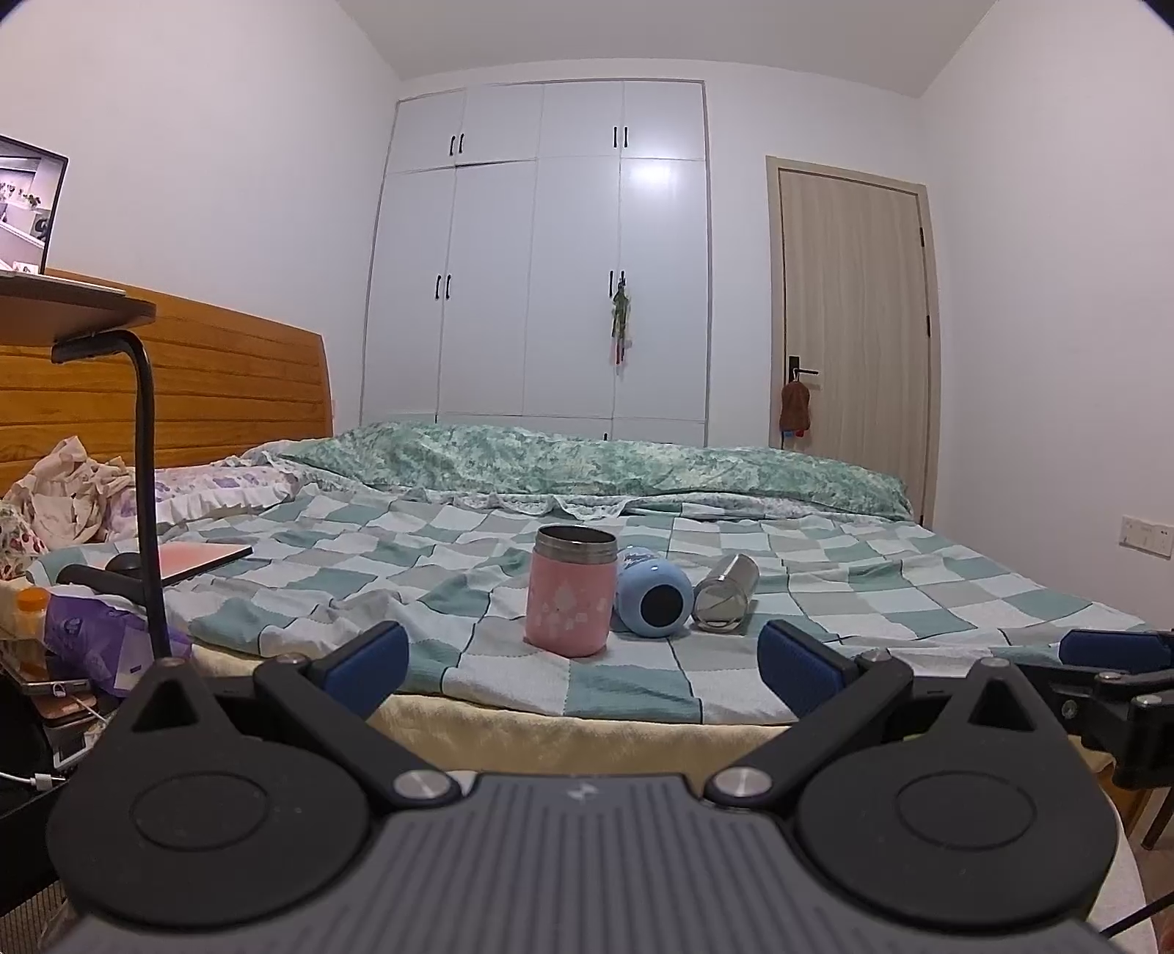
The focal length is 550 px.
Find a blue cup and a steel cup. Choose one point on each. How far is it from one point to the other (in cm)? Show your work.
Blue cup: at (654, 600), depth ~ 53.9 cm
Steel cup: at (725, 593), depth ~ 56.2 cm
Offset across the image ~ 7.9 cm
Depth offset = 56.2 - 53.9 = 2.3 cm
Total distance = sqrt(offset across the image**2 + depth offset**2) = sqrt(7.9**2 + 2.3**2) = 8.2 cm
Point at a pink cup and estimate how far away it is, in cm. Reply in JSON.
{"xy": [571, 600], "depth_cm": 47.5}
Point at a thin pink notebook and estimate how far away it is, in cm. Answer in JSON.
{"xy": [195, 558], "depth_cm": 65.9}
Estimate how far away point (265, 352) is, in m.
1.719
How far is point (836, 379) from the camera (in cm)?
232.5
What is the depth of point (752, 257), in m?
2.317
